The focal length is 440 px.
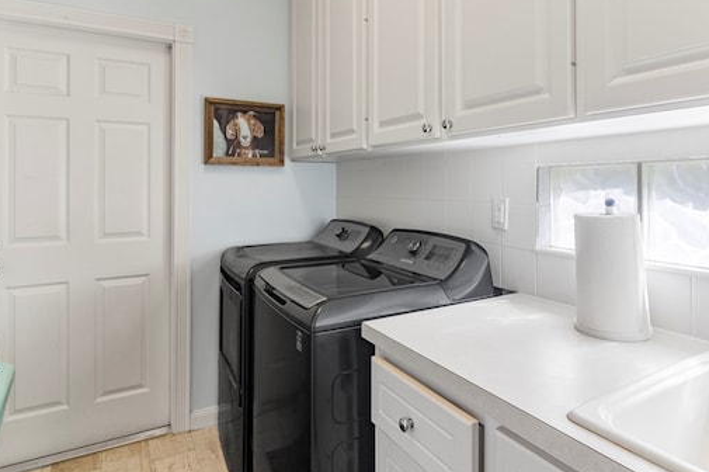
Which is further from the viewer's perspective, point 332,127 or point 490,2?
point 332,127

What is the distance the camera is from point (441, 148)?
162cm

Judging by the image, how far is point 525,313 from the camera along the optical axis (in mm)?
1282

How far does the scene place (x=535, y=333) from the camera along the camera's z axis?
112 cm

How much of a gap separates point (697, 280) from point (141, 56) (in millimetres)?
2428

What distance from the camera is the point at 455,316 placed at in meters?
1.26

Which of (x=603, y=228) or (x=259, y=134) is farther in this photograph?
(x=259, y=134)

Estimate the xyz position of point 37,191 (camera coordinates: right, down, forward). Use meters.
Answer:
(-1.42, -0.20, 2.06)

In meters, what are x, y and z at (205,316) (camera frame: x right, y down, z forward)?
(-0.78, 0.42, 2.38)

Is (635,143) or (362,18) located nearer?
(635,143)

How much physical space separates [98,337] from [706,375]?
2374mm

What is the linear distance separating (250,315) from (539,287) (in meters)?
1.05

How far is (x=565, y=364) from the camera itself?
0.92m

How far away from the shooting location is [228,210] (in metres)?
2.38

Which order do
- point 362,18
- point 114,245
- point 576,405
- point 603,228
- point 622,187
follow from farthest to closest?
1. point 114,245
2. point 362,18
3. point 622,187
4. point 603,228
5. point 576,405

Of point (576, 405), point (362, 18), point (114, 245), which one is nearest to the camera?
point (576, 405)

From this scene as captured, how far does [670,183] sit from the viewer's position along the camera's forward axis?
115 centimetres

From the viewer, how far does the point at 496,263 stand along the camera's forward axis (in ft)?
5.24

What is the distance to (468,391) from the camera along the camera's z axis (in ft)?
2.78

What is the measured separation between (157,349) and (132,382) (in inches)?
7.6

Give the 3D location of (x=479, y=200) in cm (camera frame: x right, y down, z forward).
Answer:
(48, -14, 166)

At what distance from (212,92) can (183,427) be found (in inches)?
68.4

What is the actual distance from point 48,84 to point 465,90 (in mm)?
1902
